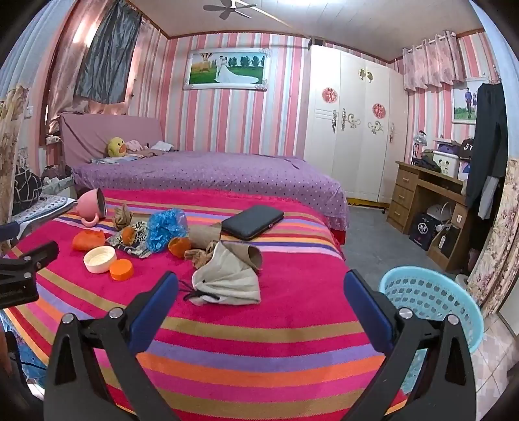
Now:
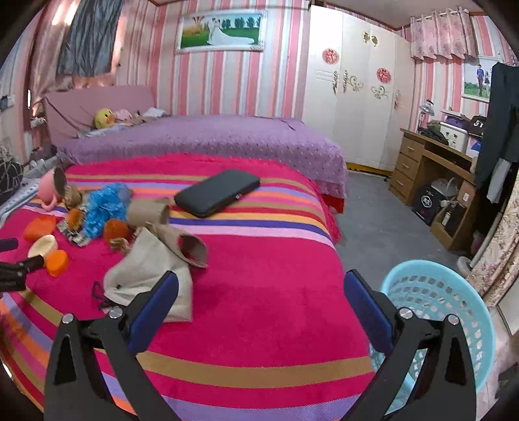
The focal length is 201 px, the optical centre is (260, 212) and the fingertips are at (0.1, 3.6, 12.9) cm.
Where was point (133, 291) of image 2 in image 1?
[219, 283]
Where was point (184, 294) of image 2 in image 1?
[255, 284]
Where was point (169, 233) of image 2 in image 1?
[237, 245]
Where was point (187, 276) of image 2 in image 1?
[254, 273]
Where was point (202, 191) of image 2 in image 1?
[242, 220]
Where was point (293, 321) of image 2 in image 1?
[319, 303]
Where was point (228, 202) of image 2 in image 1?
[263, 229]
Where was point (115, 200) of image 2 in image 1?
[175, 222]
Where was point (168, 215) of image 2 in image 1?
[220, 237]
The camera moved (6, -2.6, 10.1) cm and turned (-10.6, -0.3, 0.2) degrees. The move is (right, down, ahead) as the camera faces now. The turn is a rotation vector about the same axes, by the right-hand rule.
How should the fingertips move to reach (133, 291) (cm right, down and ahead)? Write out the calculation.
Match in image 1: (219, 283)
Lens distortion: too large to triangulate
Depth ≈ 13.6 cm
Right of the camera ≈ -10.8 cm
Down from the camera ≈ 6.7 cm
Offset = (right, down, depth) - fingertips = (-10.8, 6.7, 13.6) - (0.1, 3.6, 12.9) = (-10.9, 3.1, 0.7) cm
Is that point where the fingertips would close? no
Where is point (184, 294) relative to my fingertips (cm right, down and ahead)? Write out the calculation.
Match in image 1: (255, 284)
Lens distortion: too large to triangulate
Depth ≈ 15.3 cm
Right of the camera ≈ -6.5 cm
Down from the camera ≈ 7.0 cm
Offset = (right, down, depth) - fingertips = (-6.5, 7.0, 15.3) - (0.1, 3.6, 12.9) = (-6.6, 3.4, 2.4) cm
Is that point where the fingertips would close? no
